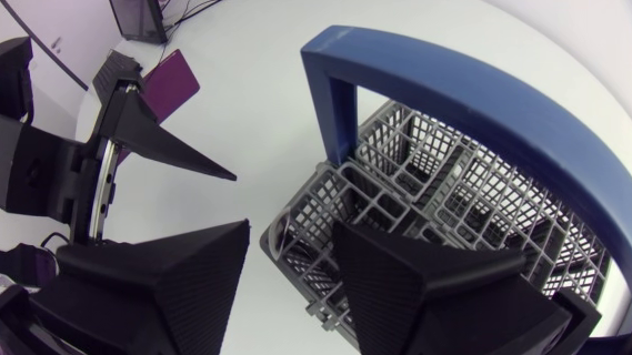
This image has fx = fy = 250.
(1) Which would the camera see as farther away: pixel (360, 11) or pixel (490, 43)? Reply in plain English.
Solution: It would be pixel (360, 11).
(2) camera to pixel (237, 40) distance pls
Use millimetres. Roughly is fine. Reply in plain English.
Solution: Approximately 452 millimetres.
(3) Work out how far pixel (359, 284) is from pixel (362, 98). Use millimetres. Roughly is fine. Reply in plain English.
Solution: The distance is about 266 millimetres.
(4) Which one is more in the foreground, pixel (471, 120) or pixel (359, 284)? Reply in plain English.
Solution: Pixel (471, 120), I think.
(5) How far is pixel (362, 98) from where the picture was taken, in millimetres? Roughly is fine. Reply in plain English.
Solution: About 314 millimetres from the camera.
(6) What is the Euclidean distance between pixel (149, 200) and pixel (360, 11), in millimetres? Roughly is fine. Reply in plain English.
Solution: They're about 499 millimetres apart.
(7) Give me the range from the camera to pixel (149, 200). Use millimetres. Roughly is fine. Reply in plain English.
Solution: The depth is 334 millimetres.
